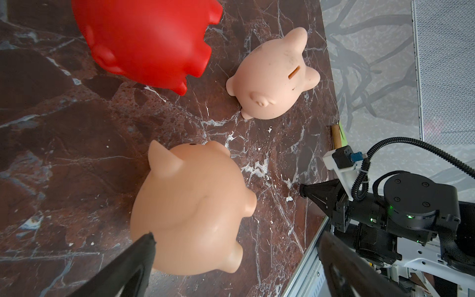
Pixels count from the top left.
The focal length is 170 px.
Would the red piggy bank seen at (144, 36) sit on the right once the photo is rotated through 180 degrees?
Yes
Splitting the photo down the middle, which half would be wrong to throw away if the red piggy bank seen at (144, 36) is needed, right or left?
Left
